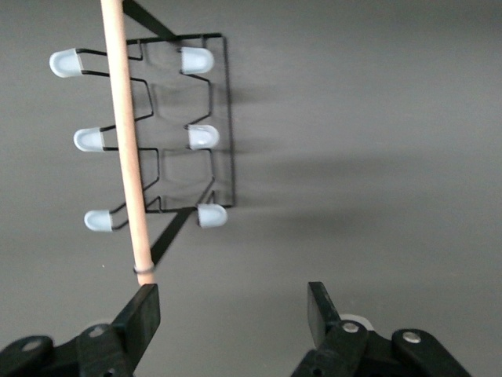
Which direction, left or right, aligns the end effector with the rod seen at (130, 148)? left
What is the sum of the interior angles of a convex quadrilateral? The interior angles of a convex quadrilateral sum to 360 degrees.
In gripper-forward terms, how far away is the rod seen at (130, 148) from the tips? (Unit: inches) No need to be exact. ~3 inches
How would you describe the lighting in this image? Soft and rather dim, with diffuse shadows.
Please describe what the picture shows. The picture shows a black wire rack with white-capped ends and a light wooden stick across it, set against a plain grey surface, with two black gripper fingers at the bottom.
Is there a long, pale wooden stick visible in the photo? Yes, a long, pale wooden stick is visible.
